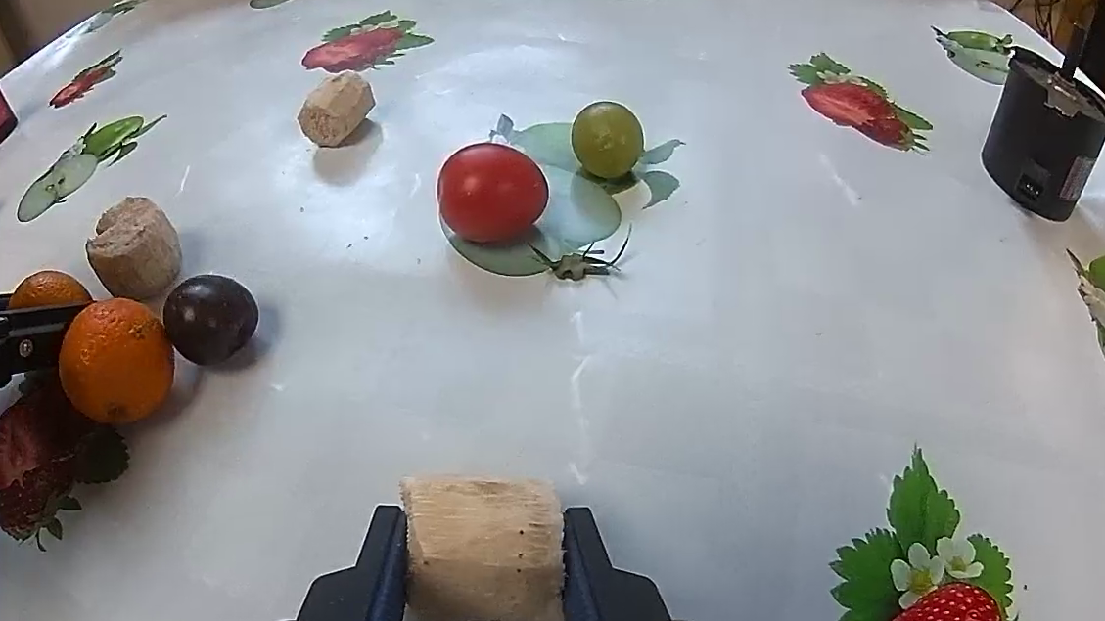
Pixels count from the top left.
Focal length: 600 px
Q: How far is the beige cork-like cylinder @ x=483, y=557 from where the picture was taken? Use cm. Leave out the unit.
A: 10
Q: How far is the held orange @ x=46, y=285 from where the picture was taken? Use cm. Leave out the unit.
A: 16
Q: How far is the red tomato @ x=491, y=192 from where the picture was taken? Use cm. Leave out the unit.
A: 17
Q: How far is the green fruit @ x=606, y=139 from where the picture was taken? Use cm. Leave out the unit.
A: 19
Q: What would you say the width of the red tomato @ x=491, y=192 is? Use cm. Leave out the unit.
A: 3
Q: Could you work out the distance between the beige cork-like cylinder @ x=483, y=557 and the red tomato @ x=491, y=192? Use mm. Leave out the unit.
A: 108
